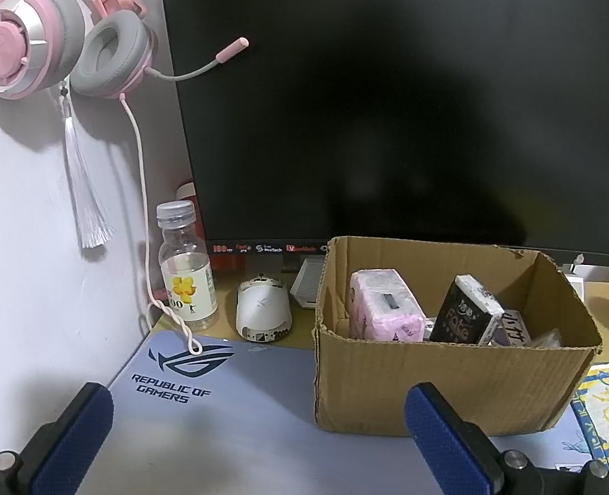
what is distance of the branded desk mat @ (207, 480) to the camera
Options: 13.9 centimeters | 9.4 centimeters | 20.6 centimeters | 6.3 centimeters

20.6 centimeters

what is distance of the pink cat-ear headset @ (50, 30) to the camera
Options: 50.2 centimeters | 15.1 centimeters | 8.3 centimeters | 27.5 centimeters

15.1 centimeters

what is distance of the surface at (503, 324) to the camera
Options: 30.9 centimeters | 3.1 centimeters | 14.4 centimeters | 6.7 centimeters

30.9 centimeters

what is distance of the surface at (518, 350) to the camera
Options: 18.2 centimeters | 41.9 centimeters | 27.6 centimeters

18.2 centimeters

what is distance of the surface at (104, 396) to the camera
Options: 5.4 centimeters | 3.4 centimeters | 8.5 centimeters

8.5 centimeters

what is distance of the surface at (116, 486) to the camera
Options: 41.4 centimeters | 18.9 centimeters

18.9 centimeters

